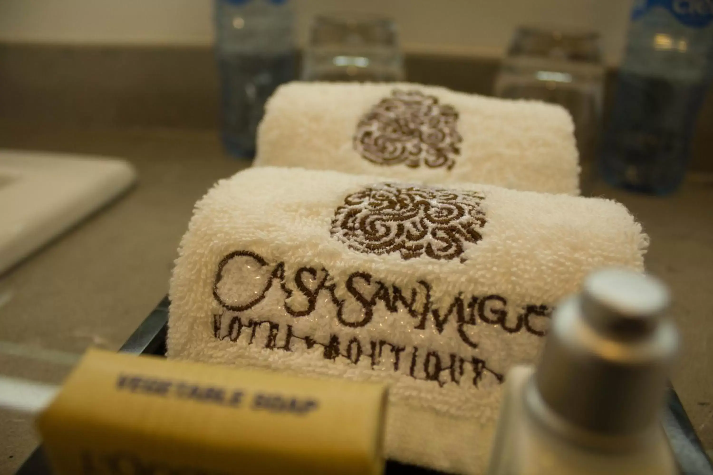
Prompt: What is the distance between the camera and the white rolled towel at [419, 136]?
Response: 354 millimeters or so.

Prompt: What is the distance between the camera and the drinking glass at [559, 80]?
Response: 487 millimeters or so.

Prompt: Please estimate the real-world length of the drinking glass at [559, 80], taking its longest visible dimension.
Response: Around 105 millimeters long.

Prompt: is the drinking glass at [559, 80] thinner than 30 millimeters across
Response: No.

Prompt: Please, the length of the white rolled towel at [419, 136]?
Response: It comes to about 139 millimeters.

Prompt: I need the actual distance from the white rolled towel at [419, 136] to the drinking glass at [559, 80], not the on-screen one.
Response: I'd say 171 millimeters.

